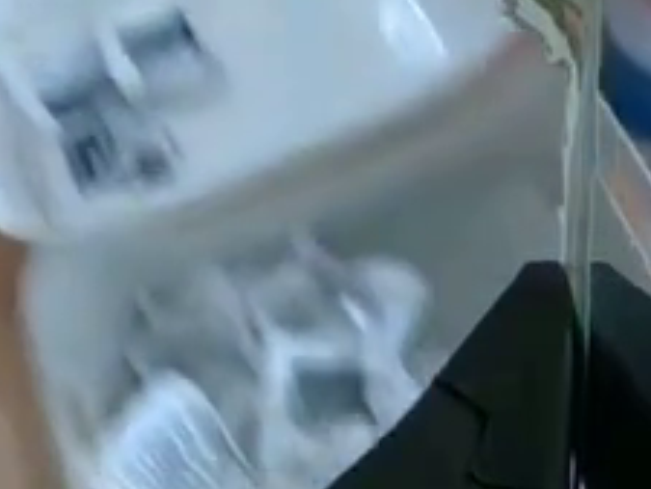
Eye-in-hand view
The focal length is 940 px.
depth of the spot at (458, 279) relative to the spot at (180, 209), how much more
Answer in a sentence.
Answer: The offset in depth of the spot at (458, 279) relative to the spot at (180, 209) is 52 millimetres.
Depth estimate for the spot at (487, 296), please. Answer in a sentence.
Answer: The distance between the lens and the spot at (487, 296) is 367 millimetres.
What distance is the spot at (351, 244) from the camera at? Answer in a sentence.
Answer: Measured from the camera, the spot at (351, 244) is 373 millimetres away.
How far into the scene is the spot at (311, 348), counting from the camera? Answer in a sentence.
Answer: The spot at (311, 348) appears at a camera distance of 339 millimetres.
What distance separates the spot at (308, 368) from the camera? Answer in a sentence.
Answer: The distance from the camera to the spot at (308, 368) is 336 millimetres.
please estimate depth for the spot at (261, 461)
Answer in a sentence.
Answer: The z-distance from the camera to the spot at (261, 461) is 332 millimetres.
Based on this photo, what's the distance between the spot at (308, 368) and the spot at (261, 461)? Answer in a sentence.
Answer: A straight line from the spot at (308, 368) to the spot at (261, 461) would be 33 millimetres long.
